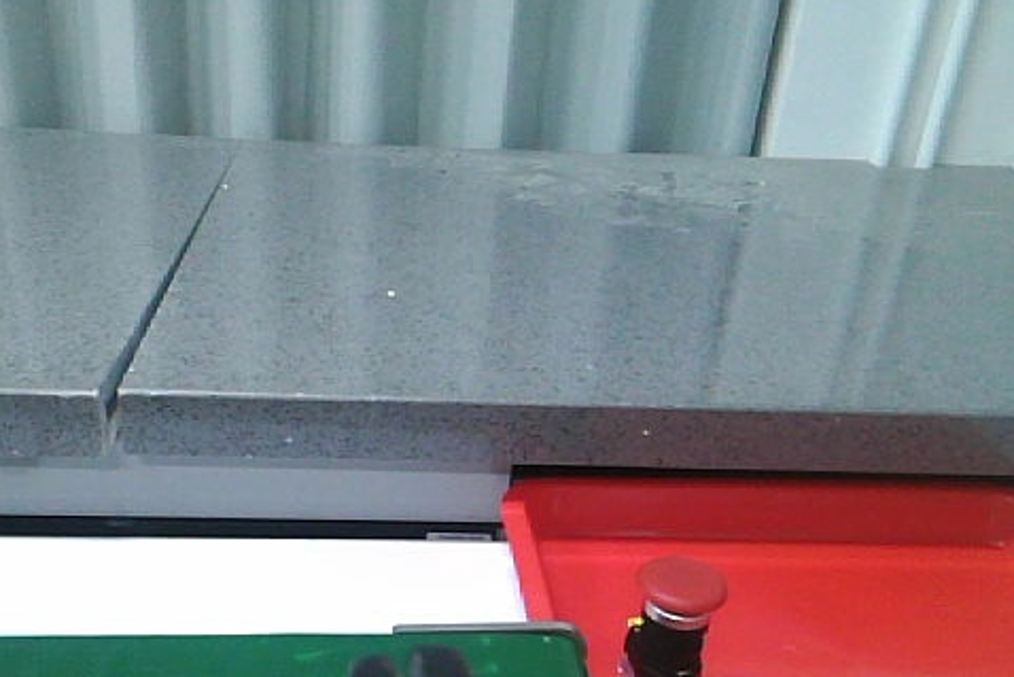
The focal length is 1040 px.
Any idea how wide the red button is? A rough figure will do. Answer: Looks like 4 cm.
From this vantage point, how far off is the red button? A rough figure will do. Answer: It's 45 cm away.
